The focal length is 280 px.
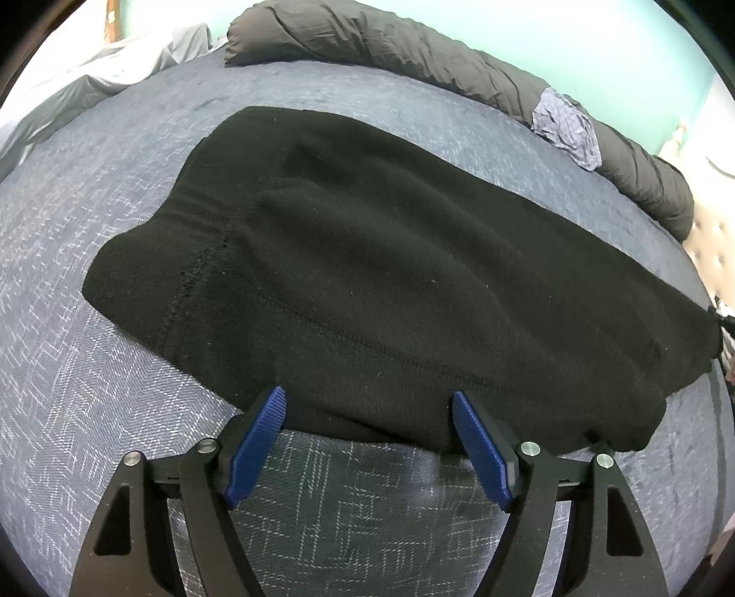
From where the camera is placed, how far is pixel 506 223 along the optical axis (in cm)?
19.2

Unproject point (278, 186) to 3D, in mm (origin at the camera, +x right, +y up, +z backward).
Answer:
(-49, 69, -138)

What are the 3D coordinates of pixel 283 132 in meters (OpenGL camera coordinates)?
(-0.055, 0.118, -0.153)

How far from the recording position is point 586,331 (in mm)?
158

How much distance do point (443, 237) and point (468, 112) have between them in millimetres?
500

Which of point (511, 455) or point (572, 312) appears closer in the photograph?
point (511, 455)

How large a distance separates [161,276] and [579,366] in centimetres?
23.4

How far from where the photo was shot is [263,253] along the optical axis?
117mm

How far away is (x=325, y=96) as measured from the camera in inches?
13.19

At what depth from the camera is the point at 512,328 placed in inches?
5.42

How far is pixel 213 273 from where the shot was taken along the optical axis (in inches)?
4.15

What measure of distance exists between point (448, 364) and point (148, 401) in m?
0.135

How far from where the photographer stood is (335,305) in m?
0.119

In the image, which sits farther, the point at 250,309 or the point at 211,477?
the point at 250,309

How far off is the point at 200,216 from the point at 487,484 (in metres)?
0.161

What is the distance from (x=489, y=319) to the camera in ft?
0.441

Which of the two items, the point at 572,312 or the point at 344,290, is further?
the point at 572,312
